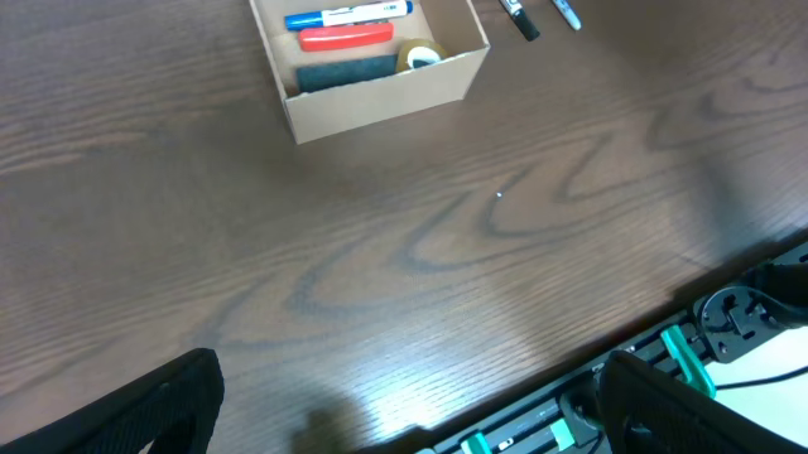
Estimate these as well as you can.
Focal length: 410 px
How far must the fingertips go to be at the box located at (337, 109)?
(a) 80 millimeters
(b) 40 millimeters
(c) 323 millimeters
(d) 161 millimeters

(c) 323 millimeters

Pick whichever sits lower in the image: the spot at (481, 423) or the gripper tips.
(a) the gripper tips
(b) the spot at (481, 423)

(b) the spot at (481, 423)

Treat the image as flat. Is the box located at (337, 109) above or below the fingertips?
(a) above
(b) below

(a) above

